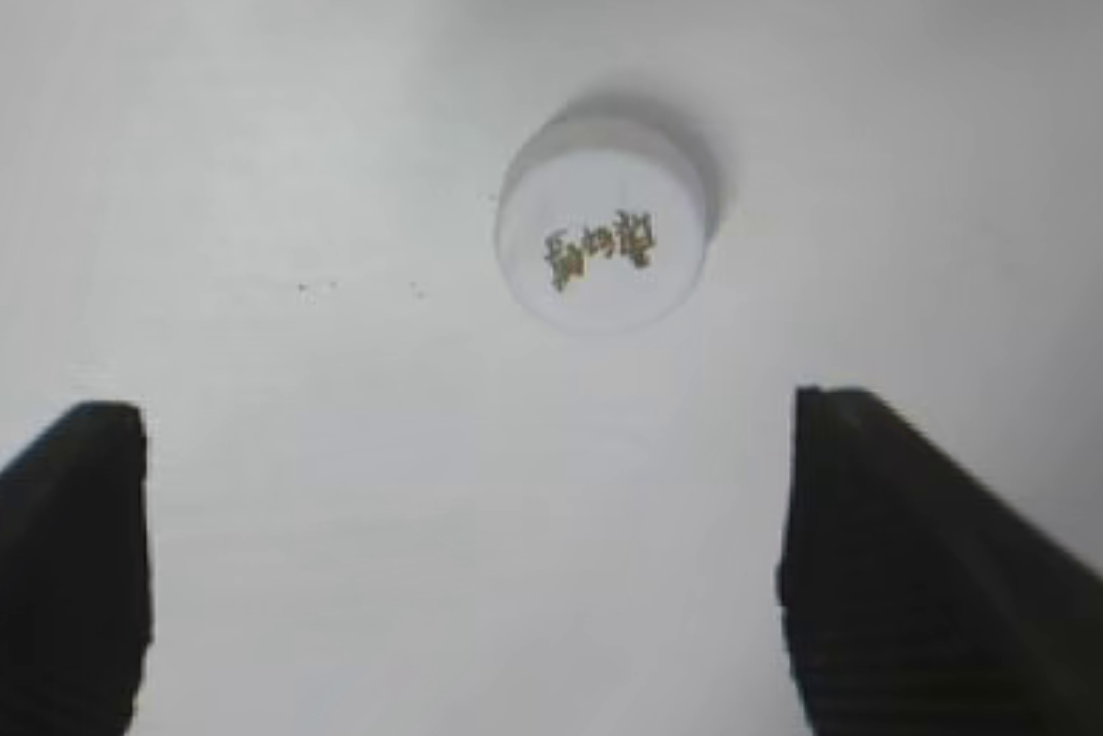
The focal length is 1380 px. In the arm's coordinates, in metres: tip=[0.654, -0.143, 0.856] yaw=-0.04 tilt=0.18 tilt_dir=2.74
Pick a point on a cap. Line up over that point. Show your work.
Cap: pixel (602, 235)
Going straight down, the gripper lands at: (532, 264)
Error right in the picture ≈ 0.008 m
Error up in the picture ≈ 0.005 m
Picture right, in the arm's axes = (cos(yaw), sin(yaw)) = (cos(-0.04), sin(-0.04)) = (0.999, -0.040)
Picture up, in the arm's axes = (-sin(yaw), cos(yaw)) = (0.040, 0.999)
Move = error right × picture right + error up × picture up = 0.008 × (0.999, -0.040) + 0.005 × (0.040, 0.999) = (0.008, 0.005) m
Goal = tip + move = (0.654, -0.143) + (0.008, 0.005) = (0.662, -0.138) m
Length of the move = √(0.008² + 0.005²) = 0.009 m
Lined up to begin with (within 0.02 m)? 0.009 < 0.02, so yes
